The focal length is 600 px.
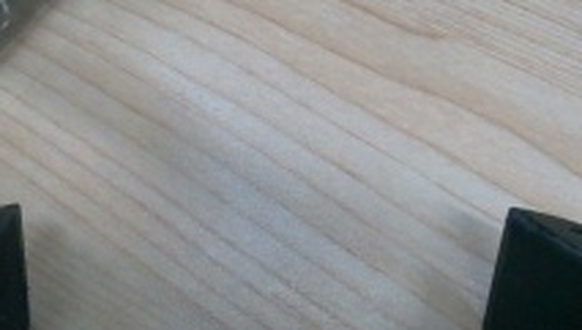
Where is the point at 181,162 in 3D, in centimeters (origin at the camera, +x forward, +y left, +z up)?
(11.6, 2.2, 0.1)

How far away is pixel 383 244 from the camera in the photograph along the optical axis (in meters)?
0.112

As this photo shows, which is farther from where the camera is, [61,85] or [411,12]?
[411,12]

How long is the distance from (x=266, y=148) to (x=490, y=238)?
0.045 metres

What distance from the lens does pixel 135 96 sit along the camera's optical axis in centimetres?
12.3

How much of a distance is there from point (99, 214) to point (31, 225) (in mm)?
13

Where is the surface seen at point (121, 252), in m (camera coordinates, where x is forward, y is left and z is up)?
(0.104, 0.031, -0.016)

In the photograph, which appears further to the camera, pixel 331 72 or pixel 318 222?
pixel 331 72

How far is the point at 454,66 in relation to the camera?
0.451ft

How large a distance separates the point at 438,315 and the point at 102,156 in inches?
2.70

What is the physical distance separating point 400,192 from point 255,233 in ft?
0.096

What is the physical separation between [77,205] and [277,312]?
4.2cm

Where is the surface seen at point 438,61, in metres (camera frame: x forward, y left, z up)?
(0.138, -0.031, 0.022)

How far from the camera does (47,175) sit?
0.361 feet

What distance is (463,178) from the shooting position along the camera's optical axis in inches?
4.80

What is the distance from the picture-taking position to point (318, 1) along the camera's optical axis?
144mm

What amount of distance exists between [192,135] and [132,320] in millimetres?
40

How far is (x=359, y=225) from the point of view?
0.113 meters

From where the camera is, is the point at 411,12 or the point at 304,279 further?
the point at 411,12

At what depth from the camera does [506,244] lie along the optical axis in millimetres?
91

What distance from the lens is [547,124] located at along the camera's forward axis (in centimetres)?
13.2
